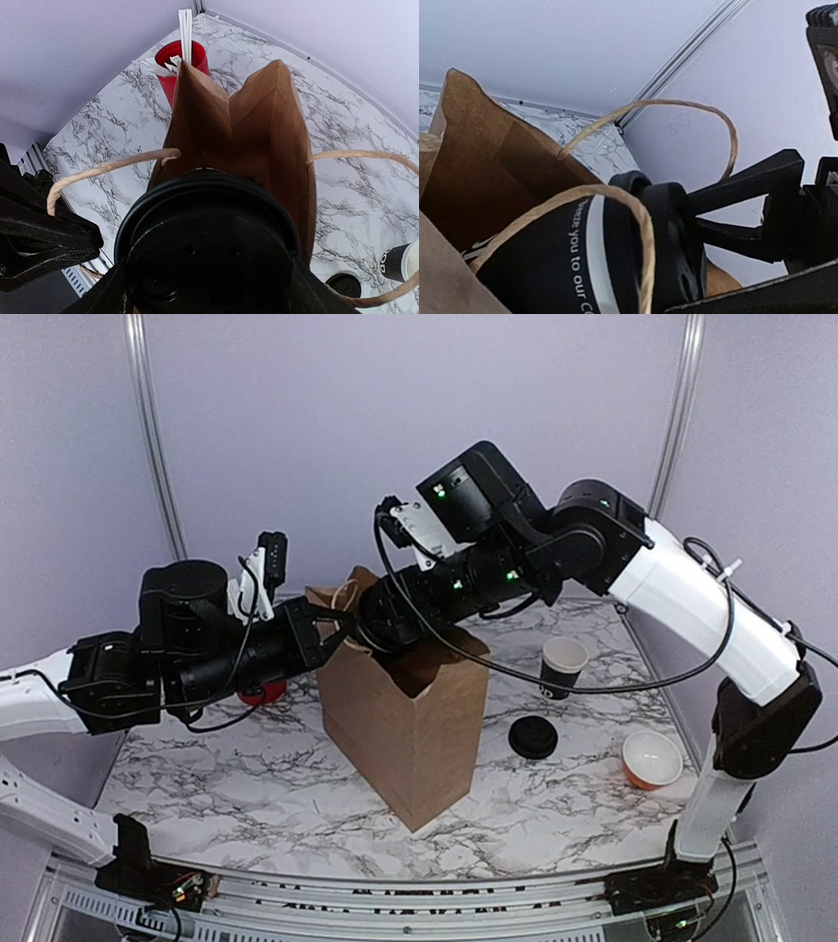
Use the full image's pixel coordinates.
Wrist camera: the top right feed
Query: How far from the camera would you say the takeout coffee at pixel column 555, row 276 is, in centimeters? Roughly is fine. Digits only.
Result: 12
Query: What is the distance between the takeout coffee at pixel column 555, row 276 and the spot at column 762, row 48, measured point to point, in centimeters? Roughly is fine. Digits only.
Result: 79
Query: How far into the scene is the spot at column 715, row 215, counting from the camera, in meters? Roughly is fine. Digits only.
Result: 0.79
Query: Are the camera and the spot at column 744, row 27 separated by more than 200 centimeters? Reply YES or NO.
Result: NO
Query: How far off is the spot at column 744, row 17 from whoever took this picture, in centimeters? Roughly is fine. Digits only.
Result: 78
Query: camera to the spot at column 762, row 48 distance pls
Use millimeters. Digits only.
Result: 742
